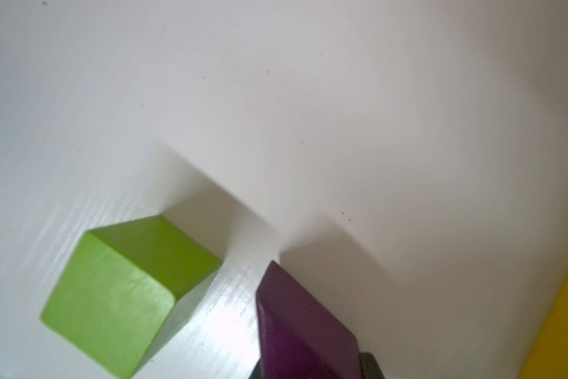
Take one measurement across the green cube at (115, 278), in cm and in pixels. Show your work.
Physical size ≈ 3.0 cm
Edge pixels: (75, 248), (167, 318)
Apparent size = sqrt((167 - 75)^2 + (318 - 248)^2) = 116 px
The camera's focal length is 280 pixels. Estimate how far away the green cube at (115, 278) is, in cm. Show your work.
Depth = focal length * physical size / apparent size = 280 * 3.0 / 116 = 7.2 cm
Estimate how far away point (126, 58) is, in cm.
9.4
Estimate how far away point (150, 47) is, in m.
0.093
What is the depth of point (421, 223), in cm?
9.9
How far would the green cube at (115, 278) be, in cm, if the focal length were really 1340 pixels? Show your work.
Depth = focal length * physical size / apparent size = 1340 * 3.0 / 116 = 34.7 cm
